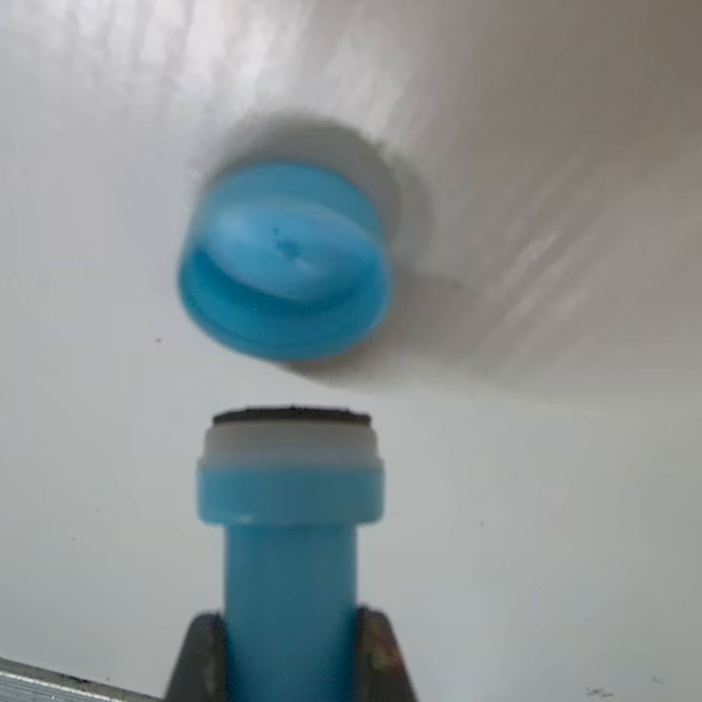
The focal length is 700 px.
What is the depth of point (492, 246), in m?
0.088
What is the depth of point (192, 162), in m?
0.082
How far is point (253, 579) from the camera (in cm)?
8.1
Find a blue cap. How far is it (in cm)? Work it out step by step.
Pixel: (284, 280)
Edges: (181, 261), (387, 261)
Size in the image = 387 - 181 = 206 px
Physical size: about 2.6 cm
Distance from the camera = focal length * physical size / size in the image = 700 * 2.6 / 206 = 8.8 cm
